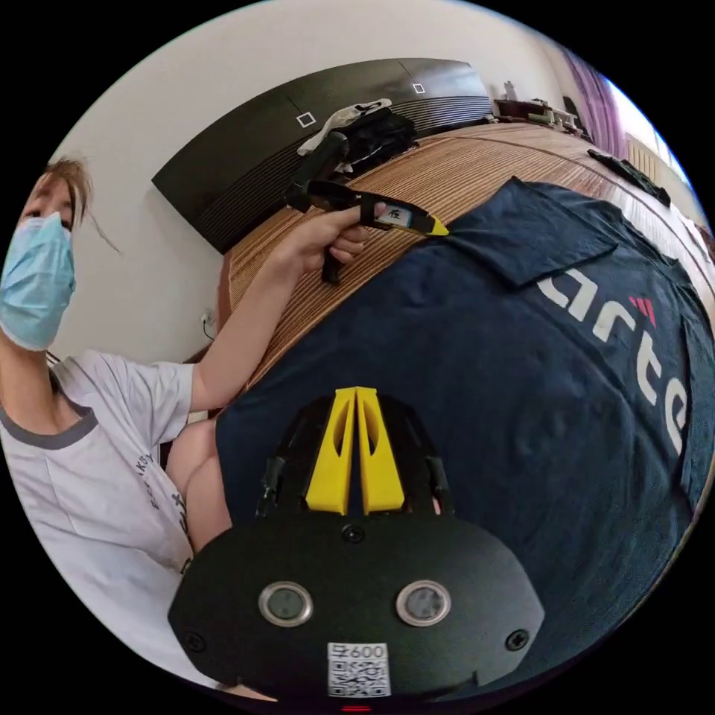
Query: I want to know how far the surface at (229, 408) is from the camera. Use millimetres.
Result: 295 mm
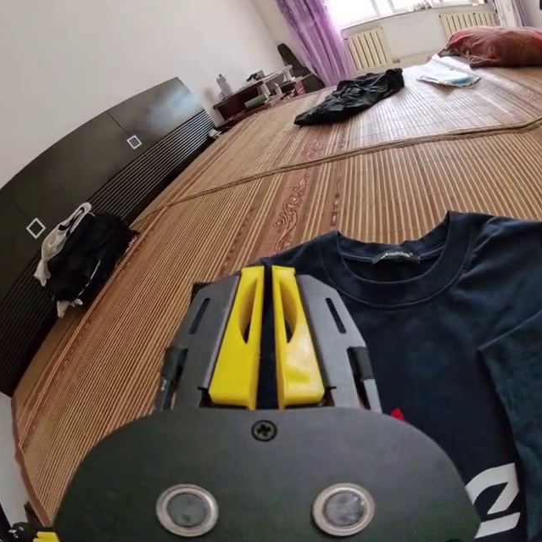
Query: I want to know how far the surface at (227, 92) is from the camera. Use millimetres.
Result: 1821 mm
